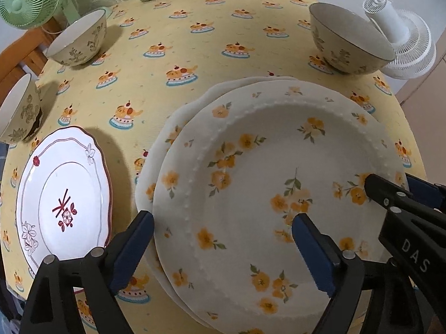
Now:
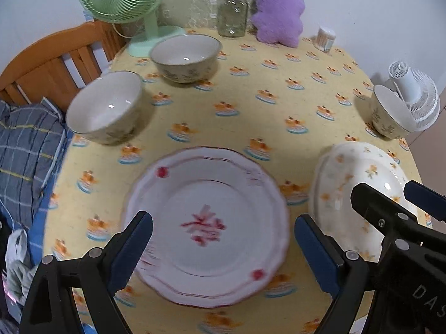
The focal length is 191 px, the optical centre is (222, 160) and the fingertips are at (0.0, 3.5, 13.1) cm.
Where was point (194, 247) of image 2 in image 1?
[59, 232]
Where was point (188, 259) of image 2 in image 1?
[54, 242]
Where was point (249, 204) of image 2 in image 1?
[94, 185]
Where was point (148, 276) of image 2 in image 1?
[27, 256]
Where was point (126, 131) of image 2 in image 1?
[27, 128]
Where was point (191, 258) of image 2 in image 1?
[56, 241]
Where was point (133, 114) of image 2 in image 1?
[23, 112]
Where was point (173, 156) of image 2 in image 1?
[42, 144]
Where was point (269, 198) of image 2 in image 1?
[97, 177]
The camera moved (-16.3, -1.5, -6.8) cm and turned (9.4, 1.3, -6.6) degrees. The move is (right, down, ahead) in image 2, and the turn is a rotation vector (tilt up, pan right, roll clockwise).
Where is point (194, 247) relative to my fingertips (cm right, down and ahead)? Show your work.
Same point in image 1: (59, 232)
Lens distortion: too large to triangulate
Depth ≈ 19.2 cm
Right of the camera ≈ -3.1 cm
Down from the camera ≈ 9.5 cm
From the fingertips = (right, down, depth) − fingertips = (-3.1, 9.5, 19.2) − (0.0, 3.5, 13.1) = (-3.1, 6.0, 6.1) cm
Between the fingers? no
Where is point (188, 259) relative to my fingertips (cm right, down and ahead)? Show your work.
Same point in image 1: (54, 242)
Lens distortion: too large to triangulate
Depth ≈ 18.4 cm
Right of the camera ≈ -3.7 cm
Down from the camera ≈ 10.7 cm
From the fingertips = (right, down, depth) − fingertips = (-3.7, 10.7, 18.4) − (0.0, 3.5, 13.1) = (-3.7, 7.2, 5.3) cm
Between the fingers? no
